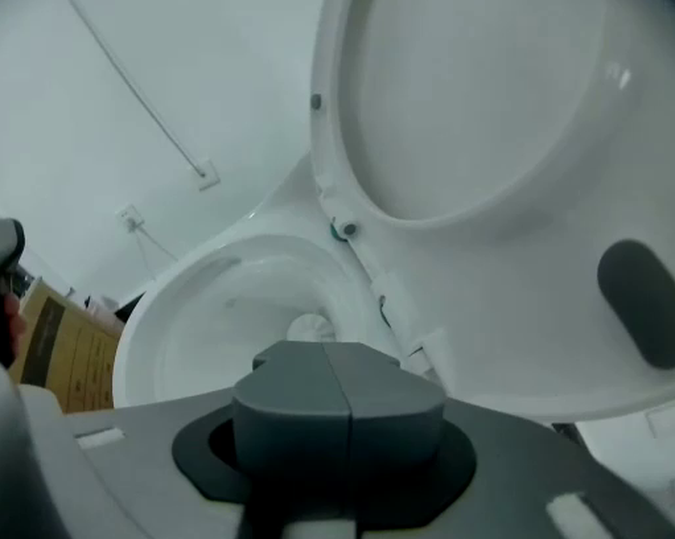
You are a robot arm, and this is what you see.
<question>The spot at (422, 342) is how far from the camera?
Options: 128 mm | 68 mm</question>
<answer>128 mm</answer>
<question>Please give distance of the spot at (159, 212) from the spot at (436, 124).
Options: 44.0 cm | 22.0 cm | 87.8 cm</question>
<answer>87.8 cm</answer>
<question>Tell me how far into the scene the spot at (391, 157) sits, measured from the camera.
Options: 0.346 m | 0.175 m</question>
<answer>0.175 m</answer>
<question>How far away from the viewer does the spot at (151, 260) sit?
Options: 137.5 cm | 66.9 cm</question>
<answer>66.9 cm</answer>
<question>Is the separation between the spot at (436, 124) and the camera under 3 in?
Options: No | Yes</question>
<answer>No</answer>
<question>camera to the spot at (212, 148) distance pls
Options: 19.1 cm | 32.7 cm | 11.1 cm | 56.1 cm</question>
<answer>56.1 cm</answer>
